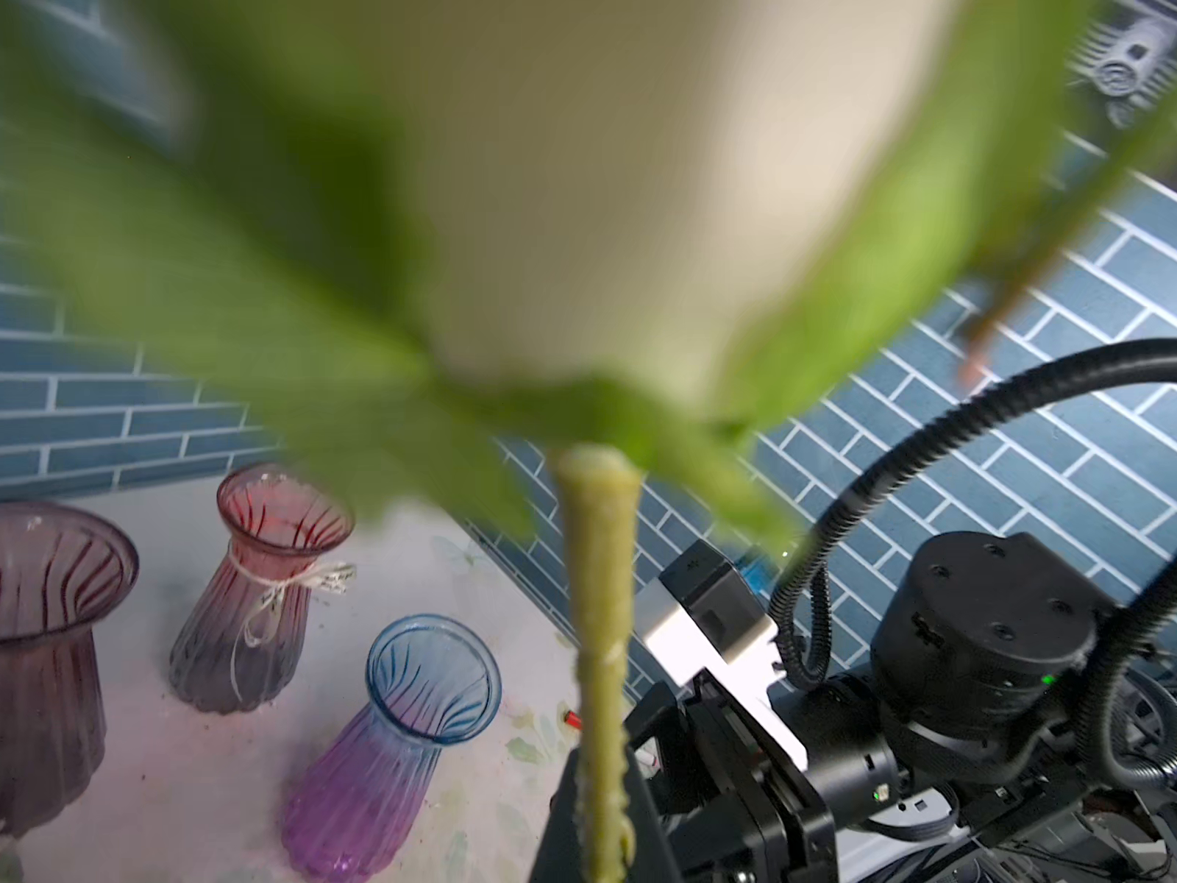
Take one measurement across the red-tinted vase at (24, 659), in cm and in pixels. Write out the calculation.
Real span ≈ 22.1 cm
Edges: (24, 502), (24, 832)
Apparent span = 832 − 502 = 330 px
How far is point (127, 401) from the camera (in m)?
0.54
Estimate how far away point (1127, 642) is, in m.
0.16
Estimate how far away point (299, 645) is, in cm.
48.4
